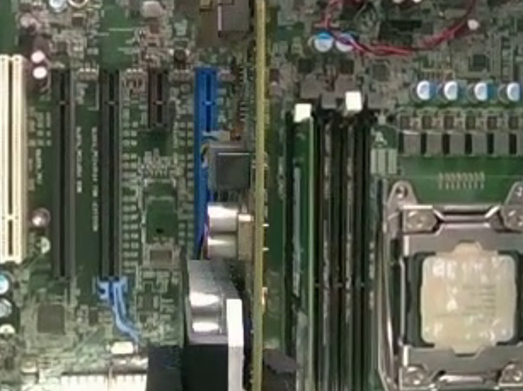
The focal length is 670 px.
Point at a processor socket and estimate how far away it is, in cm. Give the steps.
Pixel: (467, 303)
Edges: (463, 204), (463, 390)
Size in the image = 390 - 204 = 186 px
Real size: about 8.3 cm
Distance = focal length * real size / size in the image = 670 * 8.3 / 186 = 29.9 cm
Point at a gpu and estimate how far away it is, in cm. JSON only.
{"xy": [224, 332], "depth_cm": 12.6}
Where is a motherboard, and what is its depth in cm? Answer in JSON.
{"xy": [84, 50], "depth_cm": 29.0}
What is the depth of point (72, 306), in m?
0.290
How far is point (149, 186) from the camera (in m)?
0.292
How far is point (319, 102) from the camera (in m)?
0.280
